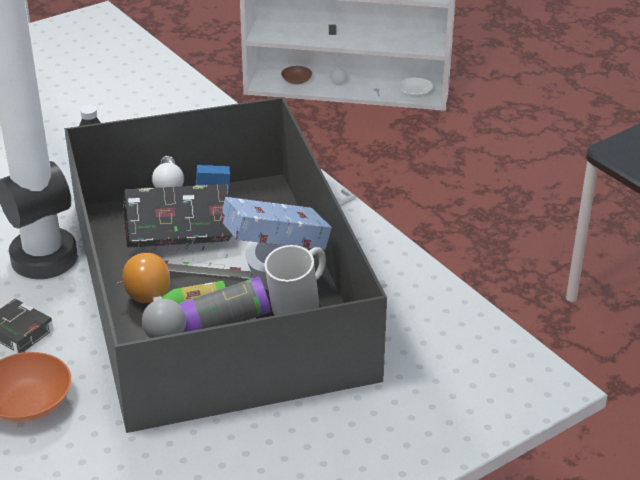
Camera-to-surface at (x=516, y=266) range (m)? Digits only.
3.41
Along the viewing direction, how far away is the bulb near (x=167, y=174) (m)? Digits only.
2.17
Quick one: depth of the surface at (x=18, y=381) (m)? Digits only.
1.92
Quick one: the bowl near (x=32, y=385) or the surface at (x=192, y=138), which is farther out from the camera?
surface at (x=192, y=138)
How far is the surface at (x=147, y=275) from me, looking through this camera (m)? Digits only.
2.03
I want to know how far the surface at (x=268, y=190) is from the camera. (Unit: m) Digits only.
2.35
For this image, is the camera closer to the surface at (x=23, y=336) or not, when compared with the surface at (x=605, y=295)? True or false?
True.
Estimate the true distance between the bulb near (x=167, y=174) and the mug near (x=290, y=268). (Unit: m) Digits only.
0.32
